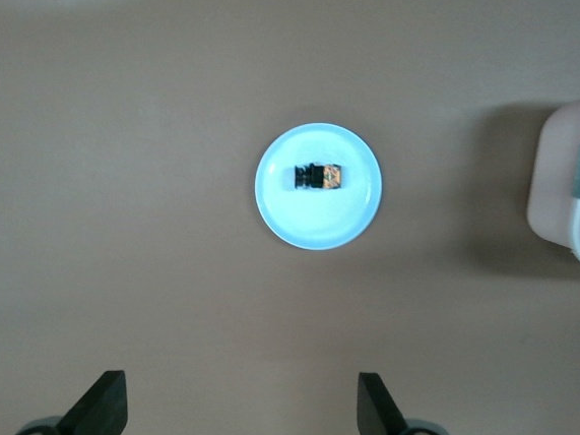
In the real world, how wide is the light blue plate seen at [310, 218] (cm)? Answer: 18.7cm
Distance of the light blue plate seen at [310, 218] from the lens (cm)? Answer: 60.5cm
